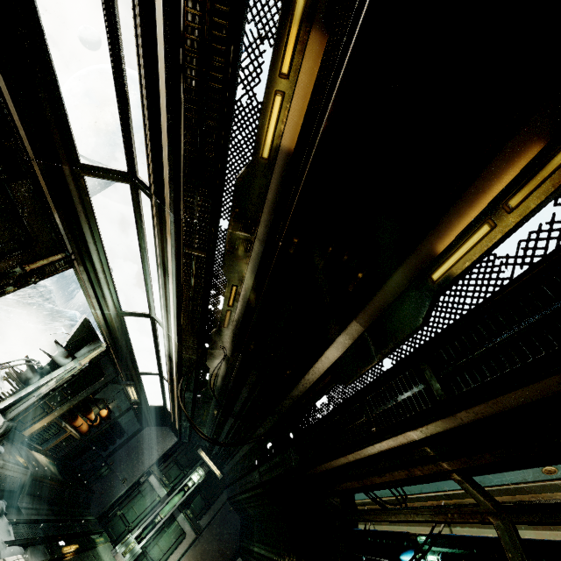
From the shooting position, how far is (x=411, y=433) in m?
2.65

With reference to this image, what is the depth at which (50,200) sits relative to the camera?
161 inches

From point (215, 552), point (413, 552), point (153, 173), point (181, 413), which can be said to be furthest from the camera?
point (215, 552)

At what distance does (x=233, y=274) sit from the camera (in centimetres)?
443

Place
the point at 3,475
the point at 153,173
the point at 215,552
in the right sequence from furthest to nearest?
the point at 215,552 > the point at 3,475 > the point at 153,173

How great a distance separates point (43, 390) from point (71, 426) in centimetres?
382

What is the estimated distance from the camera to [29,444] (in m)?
7.84

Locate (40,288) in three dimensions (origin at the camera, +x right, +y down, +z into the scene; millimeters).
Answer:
(-21220, 737, 24828)

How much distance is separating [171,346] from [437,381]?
5.98m

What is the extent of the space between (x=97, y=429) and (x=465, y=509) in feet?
40.1

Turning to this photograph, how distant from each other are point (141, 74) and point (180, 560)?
16.5 metres

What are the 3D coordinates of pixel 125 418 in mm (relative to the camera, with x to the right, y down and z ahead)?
(-6545, 5841, 11867)

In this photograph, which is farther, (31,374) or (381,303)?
(31,374)

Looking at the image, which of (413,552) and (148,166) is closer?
(148,166)

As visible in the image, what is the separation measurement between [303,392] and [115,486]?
1300cm

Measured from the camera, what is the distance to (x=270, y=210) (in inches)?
134

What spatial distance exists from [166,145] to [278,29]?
1.57 m

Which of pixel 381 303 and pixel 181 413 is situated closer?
pixel 381 303

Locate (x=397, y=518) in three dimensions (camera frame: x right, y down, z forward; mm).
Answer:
(1470, 2989, 3523)

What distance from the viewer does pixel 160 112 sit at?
2854 mm

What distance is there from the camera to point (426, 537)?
3707 mm

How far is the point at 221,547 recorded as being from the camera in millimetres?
12164

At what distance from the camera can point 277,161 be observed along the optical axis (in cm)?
300
